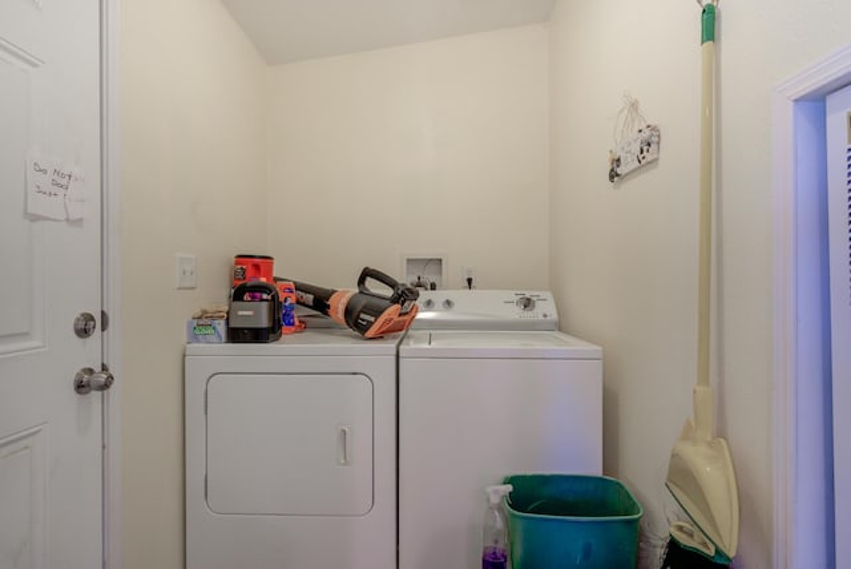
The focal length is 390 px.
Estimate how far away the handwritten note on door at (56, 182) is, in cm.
97.3
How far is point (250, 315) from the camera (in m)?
1.40
